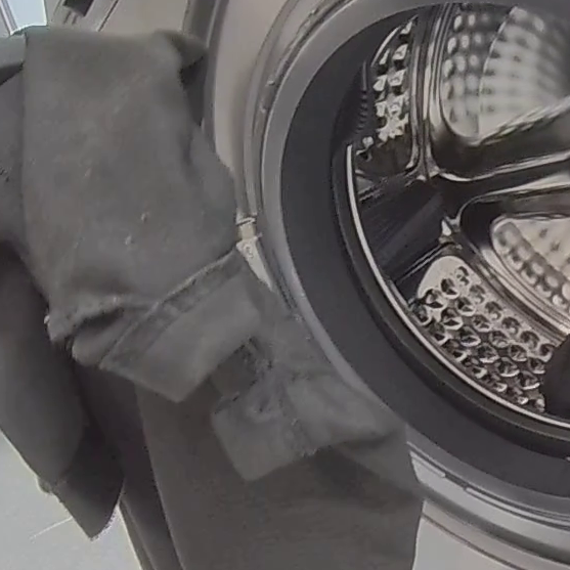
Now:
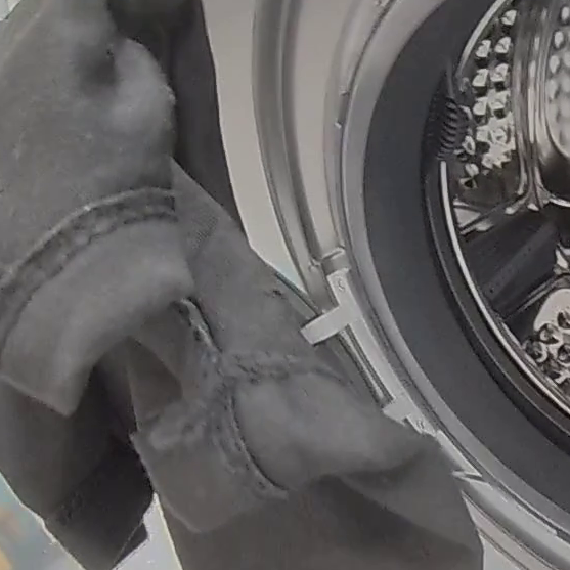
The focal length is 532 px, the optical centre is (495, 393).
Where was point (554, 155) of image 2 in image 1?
[444, 131]
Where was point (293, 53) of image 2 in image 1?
[223, 39]
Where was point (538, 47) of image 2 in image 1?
[437, 29]
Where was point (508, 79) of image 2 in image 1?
[407, 58]
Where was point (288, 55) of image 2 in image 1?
[218, 40]
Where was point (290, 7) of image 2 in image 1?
out of view
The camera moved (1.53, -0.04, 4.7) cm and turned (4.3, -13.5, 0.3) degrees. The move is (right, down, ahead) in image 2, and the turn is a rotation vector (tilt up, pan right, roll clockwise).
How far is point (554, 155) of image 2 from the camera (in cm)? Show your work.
In image 1: (444, 131)
Lens distortion: too large to triangulate
Depth ≈ 52.4 cm
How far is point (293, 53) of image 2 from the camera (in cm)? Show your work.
In image 1: (223, 39)
Lens distortion: too large to triangulate
Depth ≈ 23.5 cm
